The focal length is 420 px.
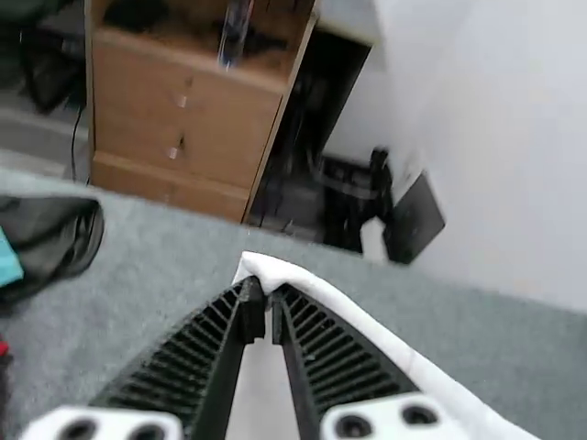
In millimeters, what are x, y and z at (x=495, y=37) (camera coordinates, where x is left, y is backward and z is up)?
(-552, -1080, 461)

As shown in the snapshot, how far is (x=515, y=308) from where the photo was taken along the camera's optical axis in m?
0.60

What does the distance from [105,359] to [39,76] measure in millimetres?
1727

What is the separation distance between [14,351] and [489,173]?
1037 mm

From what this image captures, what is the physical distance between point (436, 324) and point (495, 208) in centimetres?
57.8

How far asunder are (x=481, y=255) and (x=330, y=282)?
653 mm

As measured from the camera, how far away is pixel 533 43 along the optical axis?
93.8cm

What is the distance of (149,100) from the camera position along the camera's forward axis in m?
1.11

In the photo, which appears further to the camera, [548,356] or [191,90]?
[191,90]

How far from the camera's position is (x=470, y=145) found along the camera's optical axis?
1.15 meters

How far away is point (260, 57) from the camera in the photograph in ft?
3.79

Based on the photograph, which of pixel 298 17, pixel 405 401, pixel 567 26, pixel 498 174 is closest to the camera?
pixel 405 401

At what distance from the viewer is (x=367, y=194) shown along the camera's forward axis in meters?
1.78

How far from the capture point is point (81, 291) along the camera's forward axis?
0.43 meters

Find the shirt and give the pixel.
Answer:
(312, 291)

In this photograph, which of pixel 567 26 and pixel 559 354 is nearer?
pixel 559 354

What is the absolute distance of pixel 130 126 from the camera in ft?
3.84

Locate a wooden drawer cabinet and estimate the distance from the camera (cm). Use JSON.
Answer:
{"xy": [173, 120], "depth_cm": 115.1}

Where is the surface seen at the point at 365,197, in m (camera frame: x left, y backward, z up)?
(-0.353, -1.763, 0.075)
